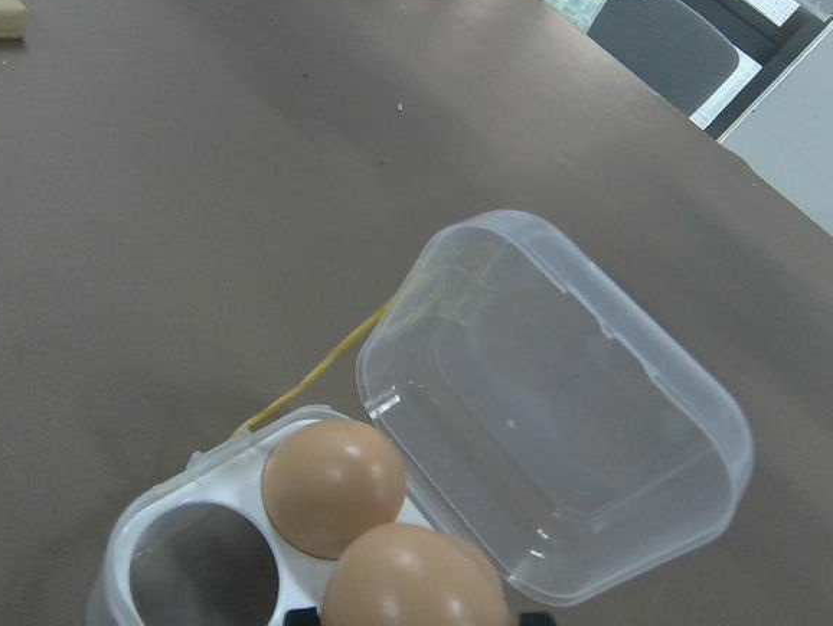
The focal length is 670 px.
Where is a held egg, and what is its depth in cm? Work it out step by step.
Pixel: (415, 574)
Endpoints: (332, 574), (497, 574)
Size in pixels = 497 - 332 = 165 px
Actual size ≈ 3.9 cm
Distance from the camera = focal length * actual size / size in pixels = 670 * 3.9 / 165 = 15.8 cm
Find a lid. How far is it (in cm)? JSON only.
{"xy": [559, 395], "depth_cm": 21.9}
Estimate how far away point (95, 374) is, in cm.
24.2
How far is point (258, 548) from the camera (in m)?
0.196
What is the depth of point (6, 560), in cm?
18.8
